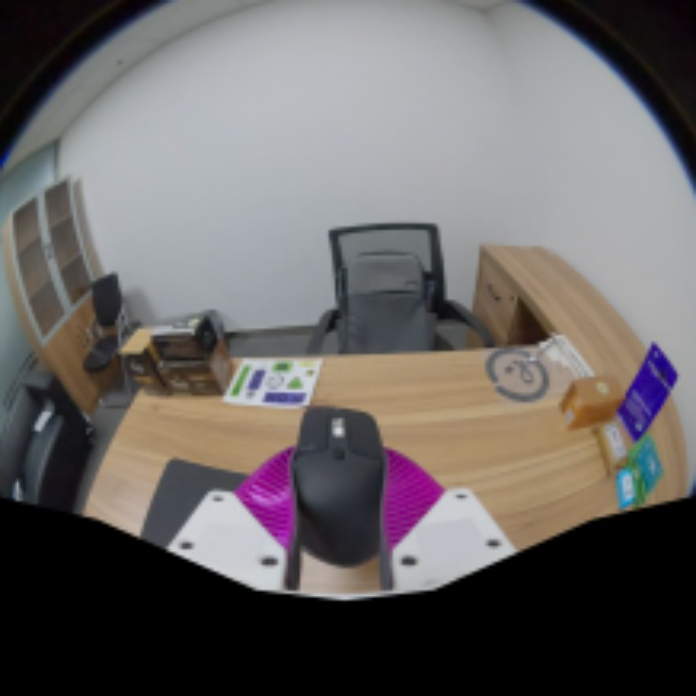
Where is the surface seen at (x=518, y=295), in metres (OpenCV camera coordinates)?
(0.621, -0.190, 0.866)

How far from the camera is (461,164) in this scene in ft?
3.957

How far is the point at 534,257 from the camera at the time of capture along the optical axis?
1.059m

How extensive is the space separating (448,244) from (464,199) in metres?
0.301

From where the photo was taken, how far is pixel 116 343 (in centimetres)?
153.0

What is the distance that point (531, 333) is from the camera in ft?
3.184

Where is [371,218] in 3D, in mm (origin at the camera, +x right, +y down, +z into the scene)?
(138, -735, 1471)

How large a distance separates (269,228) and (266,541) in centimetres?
170.3

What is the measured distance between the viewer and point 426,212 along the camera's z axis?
1416 millimetres

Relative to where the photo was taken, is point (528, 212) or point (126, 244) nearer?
point (528, 212)

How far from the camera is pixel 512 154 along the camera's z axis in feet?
3.590

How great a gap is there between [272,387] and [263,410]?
0.060 m

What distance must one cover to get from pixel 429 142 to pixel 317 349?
4.145 ft

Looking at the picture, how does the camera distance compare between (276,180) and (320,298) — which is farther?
(320,298)

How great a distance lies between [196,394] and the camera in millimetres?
564

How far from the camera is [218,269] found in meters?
1.694

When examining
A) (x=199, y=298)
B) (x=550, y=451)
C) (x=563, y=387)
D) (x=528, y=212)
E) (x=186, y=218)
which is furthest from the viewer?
(x=199, y=298)

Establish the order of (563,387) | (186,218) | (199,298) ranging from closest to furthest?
(563,387), (186,218), (199,298)

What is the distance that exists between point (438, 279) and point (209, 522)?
3.469 ft

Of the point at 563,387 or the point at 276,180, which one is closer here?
the point at 563,387

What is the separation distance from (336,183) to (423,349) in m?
1.054

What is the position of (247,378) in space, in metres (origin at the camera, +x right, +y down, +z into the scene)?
(-0.230, 0.069, 0.610)

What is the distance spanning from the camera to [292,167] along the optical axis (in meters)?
1.286
